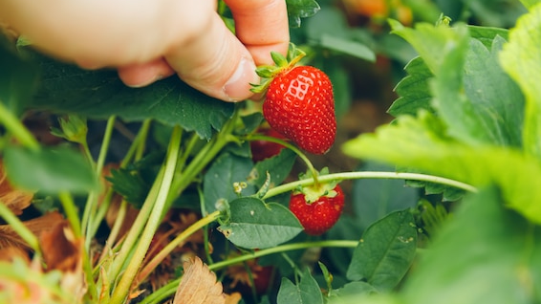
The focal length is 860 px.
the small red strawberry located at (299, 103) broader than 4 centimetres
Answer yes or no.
No.
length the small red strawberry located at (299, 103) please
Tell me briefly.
About 3.7 centimetres.
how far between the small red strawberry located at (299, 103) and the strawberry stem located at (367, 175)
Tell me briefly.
Straight line: 3.2 centimetres.
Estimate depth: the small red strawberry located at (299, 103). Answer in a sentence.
I'd estimate 28.0 centimetres.
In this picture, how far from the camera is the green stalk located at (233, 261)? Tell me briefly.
Somewhere near 30.1 centimetres.
